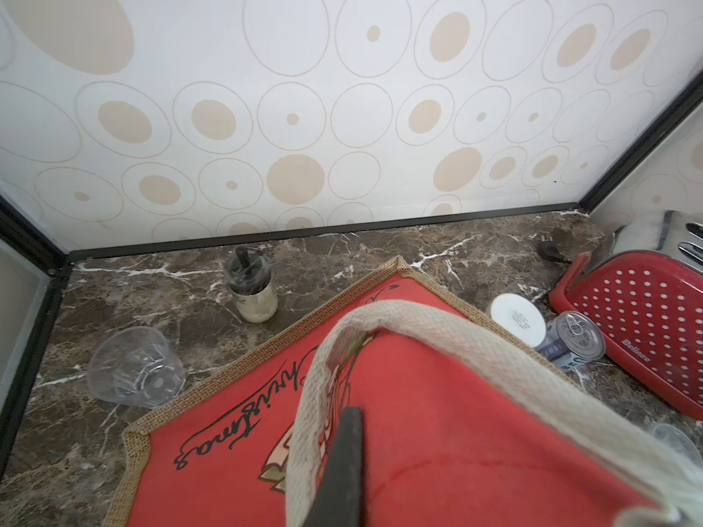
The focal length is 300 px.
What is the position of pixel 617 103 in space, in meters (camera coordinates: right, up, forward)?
(0.522, 0.294, 0.557)

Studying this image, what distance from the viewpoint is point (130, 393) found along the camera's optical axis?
38.0 centimetres

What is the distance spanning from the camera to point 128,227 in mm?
544

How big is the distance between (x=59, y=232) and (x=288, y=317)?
0.416 metres

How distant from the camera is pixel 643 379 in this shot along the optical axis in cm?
48.1

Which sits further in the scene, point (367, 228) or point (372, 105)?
point (367, 228)

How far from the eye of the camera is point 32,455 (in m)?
0.374

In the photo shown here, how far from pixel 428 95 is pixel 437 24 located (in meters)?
0.093

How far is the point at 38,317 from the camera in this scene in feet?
1.665

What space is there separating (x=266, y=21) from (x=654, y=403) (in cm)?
79.9

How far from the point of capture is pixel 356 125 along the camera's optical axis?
1.608 feet

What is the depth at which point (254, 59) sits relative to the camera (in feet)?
1.271

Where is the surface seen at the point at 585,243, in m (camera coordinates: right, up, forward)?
(0.551, 0.043, 0.672)

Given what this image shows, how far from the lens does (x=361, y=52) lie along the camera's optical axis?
0.406 metres

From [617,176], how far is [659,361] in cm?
44.8

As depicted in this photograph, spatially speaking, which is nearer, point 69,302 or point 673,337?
point 673,337

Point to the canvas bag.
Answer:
[467, 432]

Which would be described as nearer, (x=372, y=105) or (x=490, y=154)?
(x=372, y=105)
